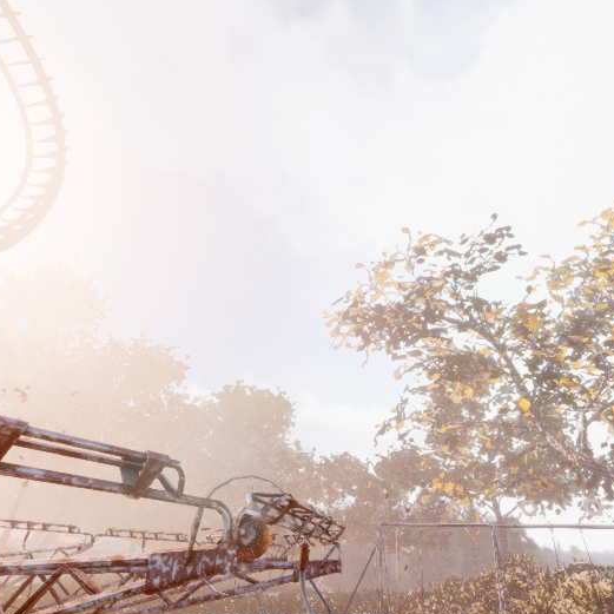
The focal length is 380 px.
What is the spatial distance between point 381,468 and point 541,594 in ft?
106

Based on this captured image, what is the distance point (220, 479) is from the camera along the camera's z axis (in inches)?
2216

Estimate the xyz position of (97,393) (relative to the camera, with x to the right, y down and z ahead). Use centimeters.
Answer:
(-3371, 1404, 6059)

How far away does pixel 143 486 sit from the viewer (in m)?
1.46

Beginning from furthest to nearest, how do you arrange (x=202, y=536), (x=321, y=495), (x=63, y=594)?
(x=321, y=495), (x=202, y=536), (x=63, y=594)

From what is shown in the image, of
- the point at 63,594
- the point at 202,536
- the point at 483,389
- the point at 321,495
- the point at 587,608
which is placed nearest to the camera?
the point at 587,608

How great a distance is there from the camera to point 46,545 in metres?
53.9

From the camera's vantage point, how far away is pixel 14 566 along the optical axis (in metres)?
2.28

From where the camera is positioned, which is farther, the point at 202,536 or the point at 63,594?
the point at 202,536

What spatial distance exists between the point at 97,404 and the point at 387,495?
1751 inches

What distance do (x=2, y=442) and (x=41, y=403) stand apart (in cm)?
6756

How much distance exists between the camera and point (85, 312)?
2639 inches

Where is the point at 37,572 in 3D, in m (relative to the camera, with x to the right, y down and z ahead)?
(-2.63, 2.60, 3.62)

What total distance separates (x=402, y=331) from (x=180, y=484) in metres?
28.3

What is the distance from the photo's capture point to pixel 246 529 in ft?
11.4

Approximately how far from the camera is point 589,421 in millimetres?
27469

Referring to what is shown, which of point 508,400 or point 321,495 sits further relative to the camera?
point 321,495

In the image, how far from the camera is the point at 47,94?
757 inches

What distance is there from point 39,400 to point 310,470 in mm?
41970

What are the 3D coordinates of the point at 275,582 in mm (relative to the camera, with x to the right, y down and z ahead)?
(-280, 2469, 3287)

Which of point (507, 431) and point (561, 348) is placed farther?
point (507, 431)

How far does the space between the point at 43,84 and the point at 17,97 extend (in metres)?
1.38

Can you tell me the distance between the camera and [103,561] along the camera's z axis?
1.95m
